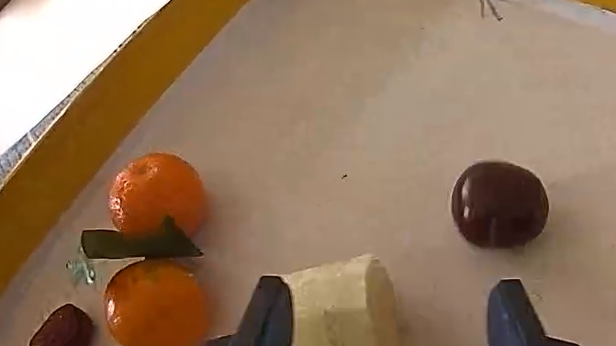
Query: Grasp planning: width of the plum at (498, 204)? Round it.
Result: Looks like 3 cm.
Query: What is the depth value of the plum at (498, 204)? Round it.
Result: It's about 16 cm away.
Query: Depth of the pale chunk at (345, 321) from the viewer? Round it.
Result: Looks like 14 cm.
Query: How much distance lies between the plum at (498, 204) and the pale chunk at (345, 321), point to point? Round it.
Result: Around 5 cm, point to point.
